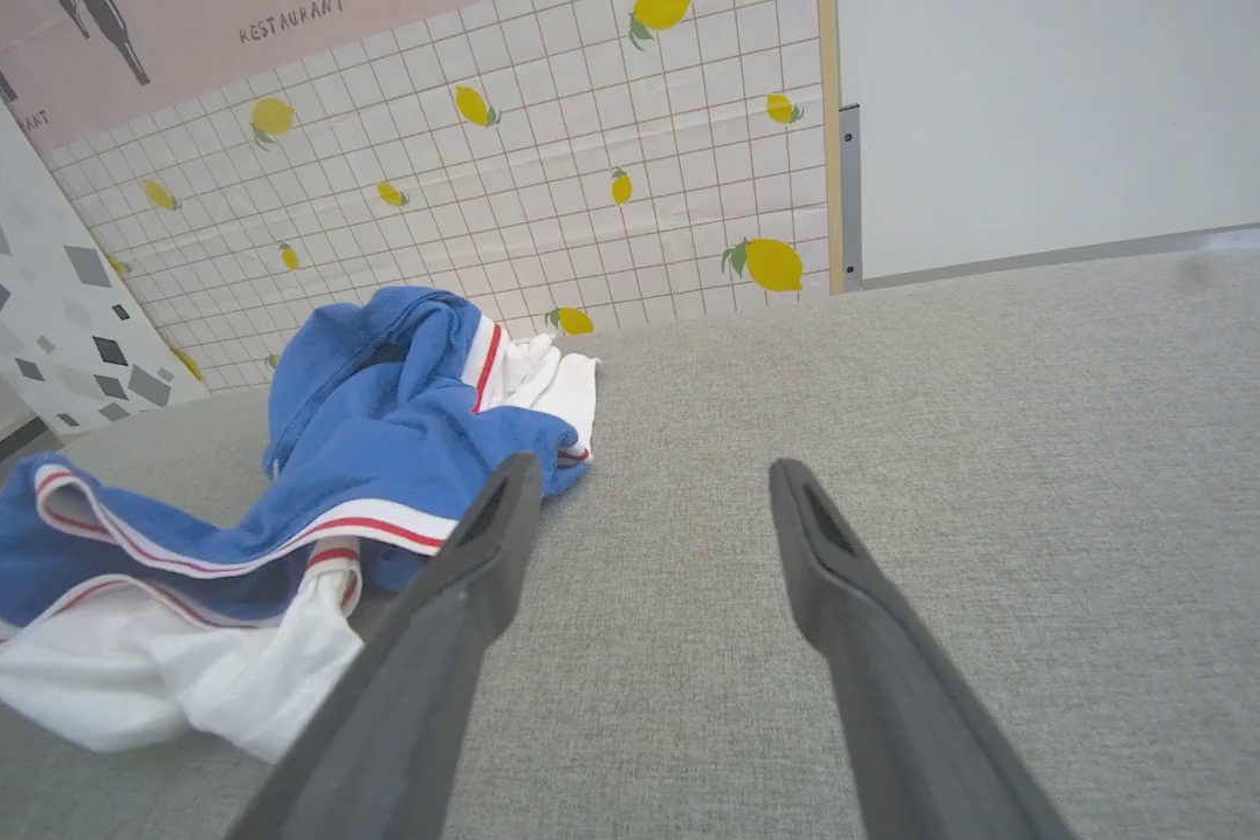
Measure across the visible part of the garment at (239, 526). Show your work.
True span ≈ 24.8 cm
Endpoints: (33, 720), (475, 307)
Apparent span = √((475 - 33)² + (720 - 307)²) = 605 px
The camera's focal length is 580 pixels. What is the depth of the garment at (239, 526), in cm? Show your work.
Distance from the camera = focal length · true span / apparent span = 580 · 24.8 / 605 = 23.8 cm
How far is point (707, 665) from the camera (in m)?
0.186
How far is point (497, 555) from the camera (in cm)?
8.3
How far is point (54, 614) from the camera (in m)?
0.189
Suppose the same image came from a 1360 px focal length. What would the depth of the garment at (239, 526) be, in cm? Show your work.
Distance from the camera = focal length · true span / apparent span = 1360 · 24.8 / 605 = 55.7 cm
